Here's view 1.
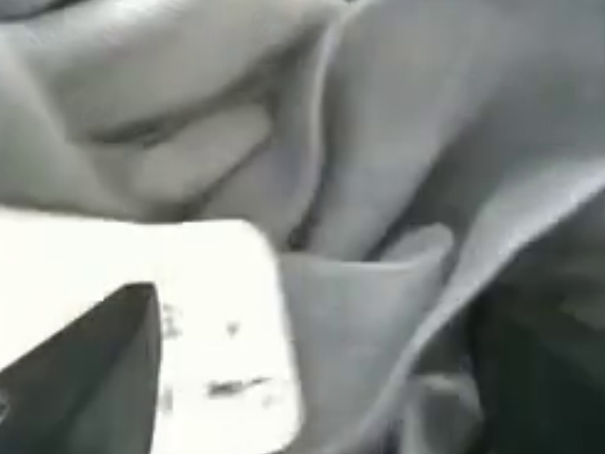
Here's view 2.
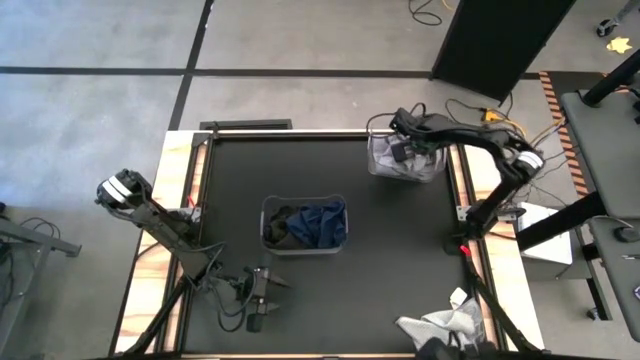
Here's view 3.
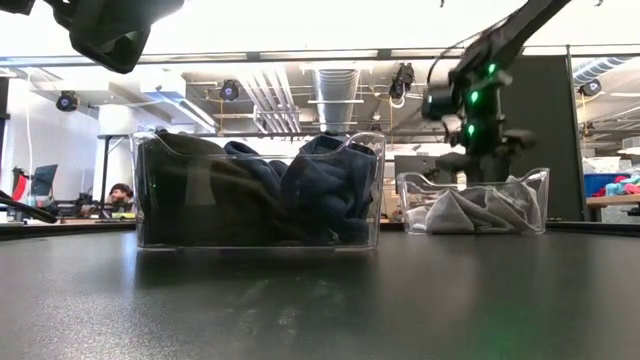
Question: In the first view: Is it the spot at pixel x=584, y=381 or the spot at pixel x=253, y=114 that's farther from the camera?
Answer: spot at pixel x=253, y=114

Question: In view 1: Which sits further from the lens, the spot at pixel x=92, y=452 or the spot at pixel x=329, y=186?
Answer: spot at pixel x=329, y=186

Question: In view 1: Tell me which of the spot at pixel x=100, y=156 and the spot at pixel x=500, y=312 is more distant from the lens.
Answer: spot at pixel x=100, y=156

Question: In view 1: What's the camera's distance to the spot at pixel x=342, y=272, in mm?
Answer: 127

